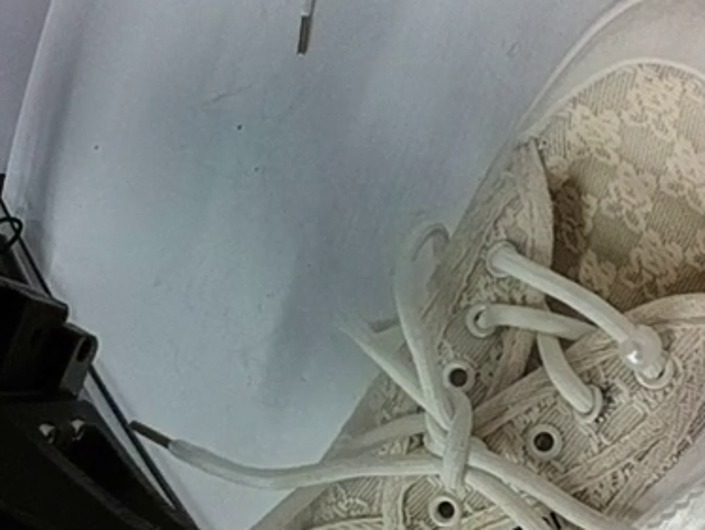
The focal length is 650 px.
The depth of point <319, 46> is 279 mm.
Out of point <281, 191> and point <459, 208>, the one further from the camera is point <281, 191>.
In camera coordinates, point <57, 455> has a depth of 143 mm.
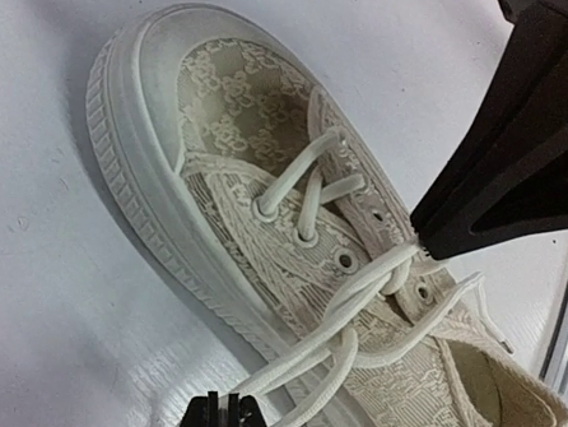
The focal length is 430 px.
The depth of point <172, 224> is 137 mm.
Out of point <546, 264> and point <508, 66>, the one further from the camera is point <546, 264>.
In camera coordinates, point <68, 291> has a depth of 144 mm.
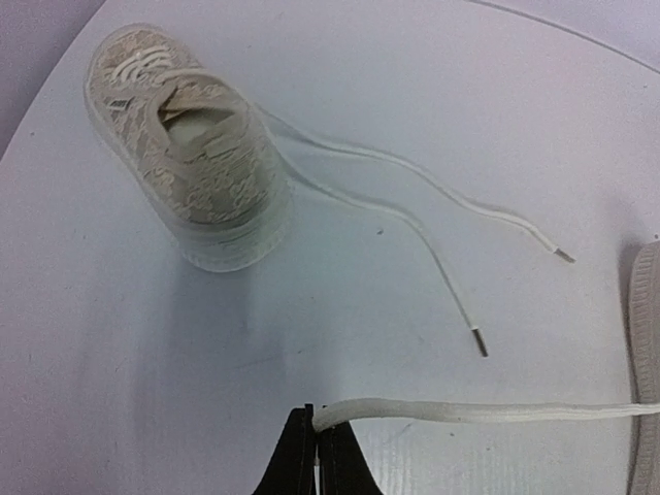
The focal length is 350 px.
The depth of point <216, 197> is 153 mm.
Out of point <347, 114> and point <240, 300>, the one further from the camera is point <347, 114>.
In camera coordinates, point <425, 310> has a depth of 201 mm.
